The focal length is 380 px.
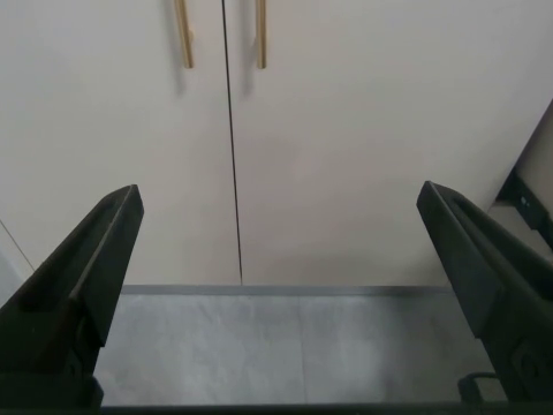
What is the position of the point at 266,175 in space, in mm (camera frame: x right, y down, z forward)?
(-15, -44, 520)

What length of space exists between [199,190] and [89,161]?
0.15 meters

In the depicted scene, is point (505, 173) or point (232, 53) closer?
point (232, 53)

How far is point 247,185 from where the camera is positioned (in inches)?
20.88

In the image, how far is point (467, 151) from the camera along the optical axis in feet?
1.68

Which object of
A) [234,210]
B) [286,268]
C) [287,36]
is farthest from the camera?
[286,268]

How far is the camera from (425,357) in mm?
730

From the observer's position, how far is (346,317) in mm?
780

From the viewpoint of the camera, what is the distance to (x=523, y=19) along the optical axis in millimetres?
397

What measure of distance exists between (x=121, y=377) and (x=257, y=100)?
55.2 cm

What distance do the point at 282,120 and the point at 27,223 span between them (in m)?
0.44

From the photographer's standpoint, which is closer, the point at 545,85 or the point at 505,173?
the point at 545,85

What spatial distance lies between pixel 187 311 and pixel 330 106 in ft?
1.71

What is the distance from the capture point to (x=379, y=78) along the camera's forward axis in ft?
1.42

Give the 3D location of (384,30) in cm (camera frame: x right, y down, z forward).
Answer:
(11.0, -18.3, 39.6)

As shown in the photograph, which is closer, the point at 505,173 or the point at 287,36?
the point at 287,36

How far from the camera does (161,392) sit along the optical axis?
65.0 cm

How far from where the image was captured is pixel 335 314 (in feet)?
2.57

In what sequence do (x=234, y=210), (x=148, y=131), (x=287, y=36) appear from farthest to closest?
(x=234, y=210), (x=148, y=131), (x=287, y=36)

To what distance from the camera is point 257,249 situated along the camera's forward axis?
0.63 metres

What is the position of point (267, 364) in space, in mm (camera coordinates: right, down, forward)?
(-18, 294, 700)

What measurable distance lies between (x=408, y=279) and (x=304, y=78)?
0.44 metres

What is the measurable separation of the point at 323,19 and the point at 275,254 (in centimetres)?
37.4
